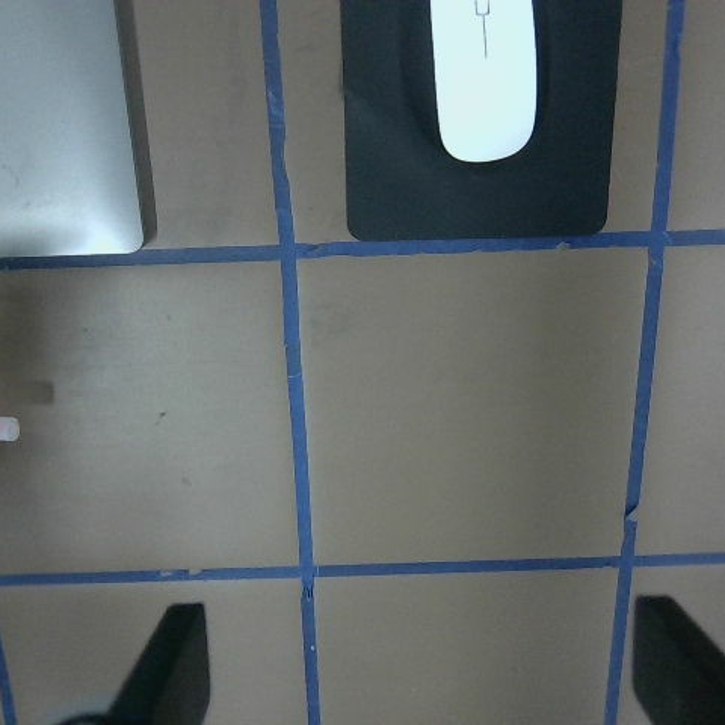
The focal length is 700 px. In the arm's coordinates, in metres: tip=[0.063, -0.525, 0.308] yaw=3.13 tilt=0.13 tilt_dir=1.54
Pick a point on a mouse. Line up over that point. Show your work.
Mouse: at (484, 38)
Where the gripper would land: (383, 336)
Gap right in the image: about 0.059 m
Gap up in the image: about 0.178 m
Image right, in the arm's axes = (cos(yaw), sin(yaw)) = (cos(3.13), sin(3.13)) = (-1.000, 0.012)
Image up, in the arm's axes = (-sin(yaw), cos(yaw)) = (-0.012, -1.000)
Move = gap right * image right + gap up * image up = 0.059 * (-1.000, 0.012) + 0.178 * (-0.012, -1.000) = (-0.061, -0.177) m
New position = tip + move = (0.063, -0.525) + (-0.061, -0.177) = (0.002, -0.702) m
Length of the move = sqrt((-0.061)^2 + (-0.177)^2) = 0.187 m
Lined up before the move (within 0.02 m)? 0.187 >= 0.02, so no
